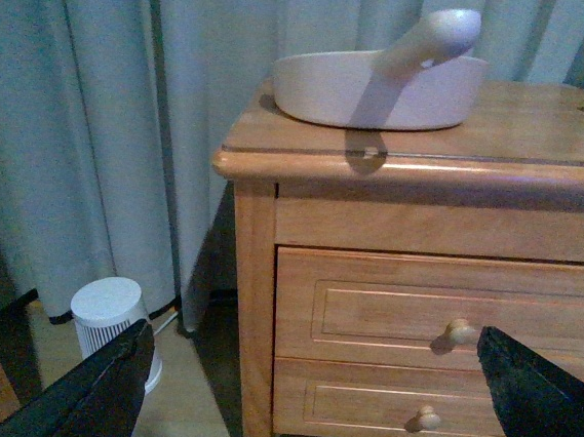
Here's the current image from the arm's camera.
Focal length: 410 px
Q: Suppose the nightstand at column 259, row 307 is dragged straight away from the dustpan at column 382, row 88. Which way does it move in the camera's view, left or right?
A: Left
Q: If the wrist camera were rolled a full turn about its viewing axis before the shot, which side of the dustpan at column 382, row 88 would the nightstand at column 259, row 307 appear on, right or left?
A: Left
